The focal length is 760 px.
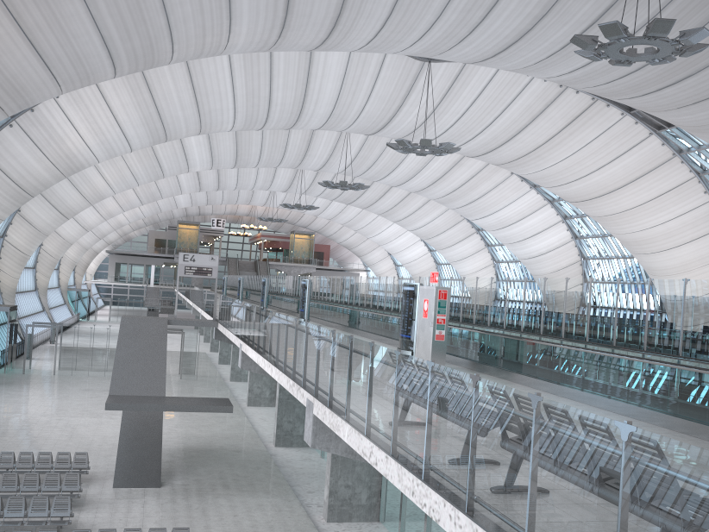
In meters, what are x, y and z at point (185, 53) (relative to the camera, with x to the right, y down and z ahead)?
(-6.33, -7.97, 29.13)

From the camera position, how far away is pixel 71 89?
93.9 feet

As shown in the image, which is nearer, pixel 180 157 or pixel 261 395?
pixel 261 395

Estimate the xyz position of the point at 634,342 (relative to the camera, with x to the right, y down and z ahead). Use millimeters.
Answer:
(5199, 1426, 14064)

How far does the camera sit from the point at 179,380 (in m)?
48.8

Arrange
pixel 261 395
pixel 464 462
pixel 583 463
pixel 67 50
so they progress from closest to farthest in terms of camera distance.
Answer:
pixel 583 463 < pixel 464 462 < pixel 67 50 < pixel 261 395

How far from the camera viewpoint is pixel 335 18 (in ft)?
92.5

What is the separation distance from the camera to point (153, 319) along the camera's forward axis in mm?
28767

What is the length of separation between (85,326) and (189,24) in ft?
96.7

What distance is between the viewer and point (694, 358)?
39.6 feet

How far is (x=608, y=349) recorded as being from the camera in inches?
566

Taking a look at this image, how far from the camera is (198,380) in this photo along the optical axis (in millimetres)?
49356

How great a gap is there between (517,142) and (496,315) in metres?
30.8

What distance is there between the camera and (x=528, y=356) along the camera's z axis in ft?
48.7

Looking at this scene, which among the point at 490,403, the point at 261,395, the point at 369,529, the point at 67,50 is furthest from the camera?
the point at 261,395

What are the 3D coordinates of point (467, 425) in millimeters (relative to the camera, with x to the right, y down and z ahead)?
(871, 1225, 5825)

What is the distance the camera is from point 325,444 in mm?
11462

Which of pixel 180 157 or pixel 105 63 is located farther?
pixel 180 157

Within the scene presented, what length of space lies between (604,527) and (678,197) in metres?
49.7

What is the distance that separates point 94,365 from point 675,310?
1642 inches

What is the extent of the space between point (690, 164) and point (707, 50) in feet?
60.9

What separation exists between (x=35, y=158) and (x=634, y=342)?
35.8 metres

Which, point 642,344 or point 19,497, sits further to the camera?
point 19,497
